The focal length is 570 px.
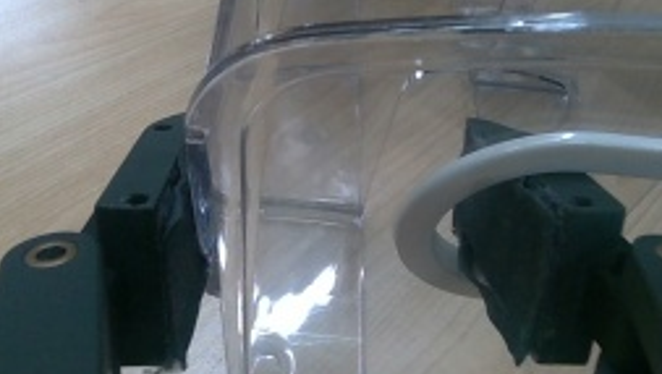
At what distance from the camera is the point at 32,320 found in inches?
2.43

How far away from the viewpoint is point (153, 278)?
7.8cm

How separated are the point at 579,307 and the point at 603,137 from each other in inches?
0.99

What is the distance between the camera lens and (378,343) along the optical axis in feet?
0.64

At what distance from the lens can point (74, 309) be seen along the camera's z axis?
0.209ft

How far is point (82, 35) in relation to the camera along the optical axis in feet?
0.89

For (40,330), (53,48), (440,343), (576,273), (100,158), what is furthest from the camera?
(53,48)

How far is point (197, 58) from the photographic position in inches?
10.61

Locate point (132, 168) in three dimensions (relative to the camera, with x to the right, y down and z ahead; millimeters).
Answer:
(-30, -3, 84)

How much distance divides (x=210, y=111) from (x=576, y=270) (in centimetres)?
5.8

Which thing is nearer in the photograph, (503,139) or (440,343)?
(503,139)

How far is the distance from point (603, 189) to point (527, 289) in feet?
0.06

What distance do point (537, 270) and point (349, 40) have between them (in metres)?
0.04

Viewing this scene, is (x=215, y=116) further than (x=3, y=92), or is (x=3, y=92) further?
(x=3, y=92)

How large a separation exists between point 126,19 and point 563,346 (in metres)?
0.26

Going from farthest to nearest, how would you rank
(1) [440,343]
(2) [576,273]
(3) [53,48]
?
(3) [53,48]
(1) [440,343]
(2) [576,273]

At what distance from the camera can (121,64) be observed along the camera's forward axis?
0.26 meters

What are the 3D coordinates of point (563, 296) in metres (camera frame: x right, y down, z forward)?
(0.033, 0.016, 0.083)

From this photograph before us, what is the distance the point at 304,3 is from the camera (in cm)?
30.2

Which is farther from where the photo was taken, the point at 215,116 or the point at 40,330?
the point at 215,116

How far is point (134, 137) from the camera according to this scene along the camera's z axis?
0.773 feet

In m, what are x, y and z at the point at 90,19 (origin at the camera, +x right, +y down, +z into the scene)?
(-0.122, -0.085, 0.278)

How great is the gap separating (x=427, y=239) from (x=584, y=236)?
2.8 centimetres
